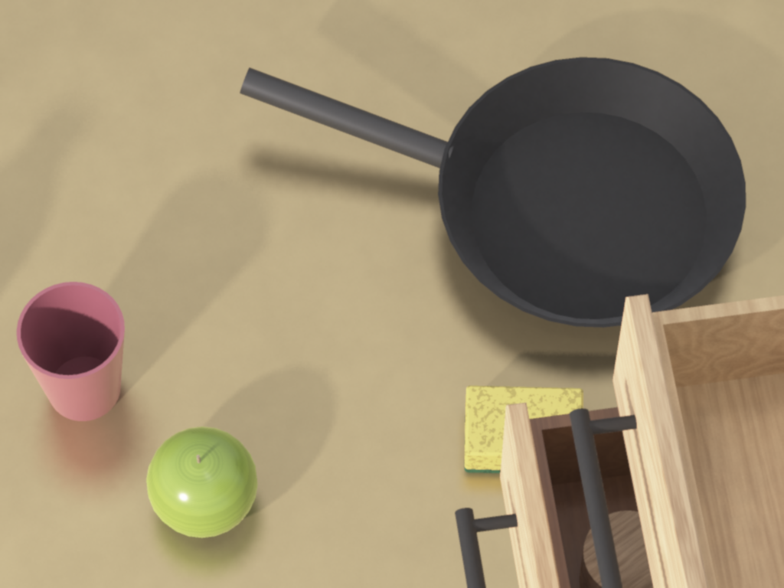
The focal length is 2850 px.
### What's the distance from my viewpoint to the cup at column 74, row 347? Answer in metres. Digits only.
2.19

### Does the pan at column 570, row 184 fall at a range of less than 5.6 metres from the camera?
Yes

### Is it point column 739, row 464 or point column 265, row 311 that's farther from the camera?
point column 265, row 311

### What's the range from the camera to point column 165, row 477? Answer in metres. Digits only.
2.08

